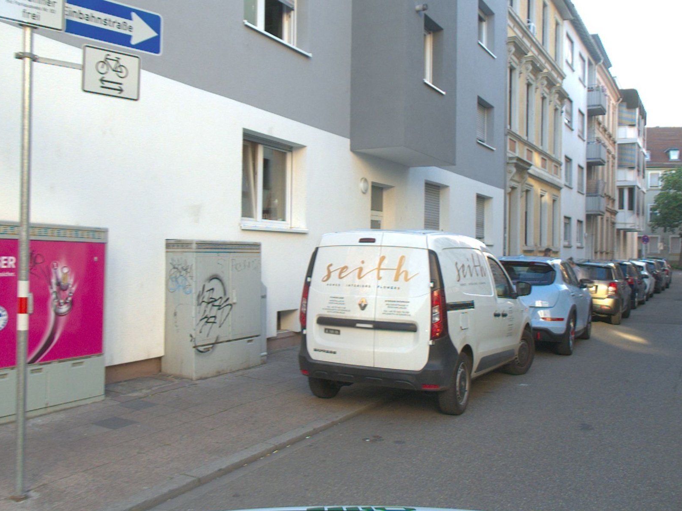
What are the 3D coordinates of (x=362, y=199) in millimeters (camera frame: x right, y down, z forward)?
(399, -1012, 12911)

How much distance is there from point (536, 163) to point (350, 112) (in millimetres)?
16028

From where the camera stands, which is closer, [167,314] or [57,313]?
[57,313]

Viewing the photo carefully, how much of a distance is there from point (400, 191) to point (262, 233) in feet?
17.3

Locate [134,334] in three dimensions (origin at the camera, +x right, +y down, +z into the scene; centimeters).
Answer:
(-233, 85, 770)

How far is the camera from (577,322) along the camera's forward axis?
463 inches

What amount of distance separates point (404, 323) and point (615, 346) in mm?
7270

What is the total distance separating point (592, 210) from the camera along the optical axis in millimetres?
37327

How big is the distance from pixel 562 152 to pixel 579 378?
24.1 meters

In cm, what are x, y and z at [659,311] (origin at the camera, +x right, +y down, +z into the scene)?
(956, 160, 2089)

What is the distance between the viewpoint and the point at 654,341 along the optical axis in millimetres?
13083

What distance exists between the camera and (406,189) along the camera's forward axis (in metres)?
14.7

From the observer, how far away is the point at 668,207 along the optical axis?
78199 millimetres

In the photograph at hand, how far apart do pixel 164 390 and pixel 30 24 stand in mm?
4187

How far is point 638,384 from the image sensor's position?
8725 millimetres

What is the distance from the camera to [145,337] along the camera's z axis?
786 cm

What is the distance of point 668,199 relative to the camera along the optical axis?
78.8 metres

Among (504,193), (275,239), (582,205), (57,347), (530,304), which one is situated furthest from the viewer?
(582,205)

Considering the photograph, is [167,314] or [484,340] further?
[167,314]

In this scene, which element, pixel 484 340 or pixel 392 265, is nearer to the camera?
pixel 392 265

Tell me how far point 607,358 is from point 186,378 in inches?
261

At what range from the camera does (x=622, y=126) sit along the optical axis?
4931 cm

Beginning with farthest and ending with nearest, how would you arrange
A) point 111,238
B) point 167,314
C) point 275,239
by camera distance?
point 275,239 → point 167,314 → point 111,238
